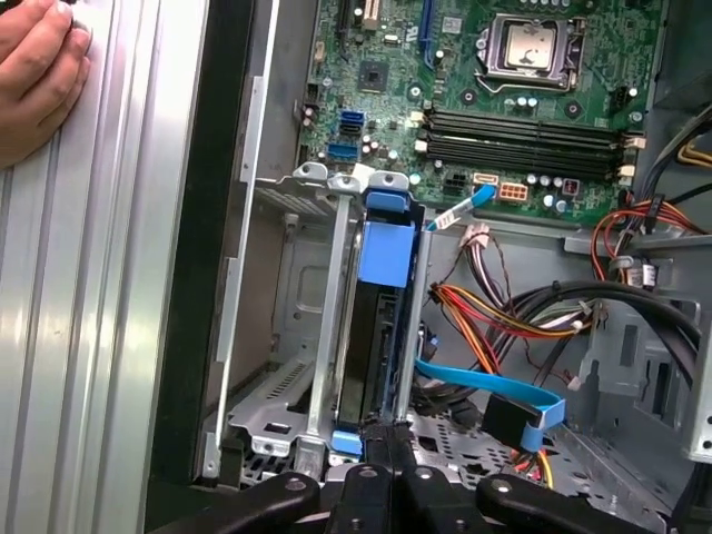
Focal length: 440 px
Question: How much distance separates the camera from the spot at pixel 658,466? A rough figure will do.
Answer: 0.25 m

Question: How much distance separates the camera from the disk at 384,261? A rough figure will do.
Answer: 0.19 m

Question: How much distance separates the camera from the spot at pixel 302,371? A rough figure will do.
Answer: 0.31 m

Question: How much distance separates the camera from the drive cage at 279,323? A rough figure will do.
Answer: 0.35 m

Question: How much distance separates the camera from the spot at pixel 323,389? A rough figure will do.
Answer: 0.20 m

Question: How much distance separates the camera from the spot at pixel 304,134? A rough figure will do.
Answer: 0.33 m

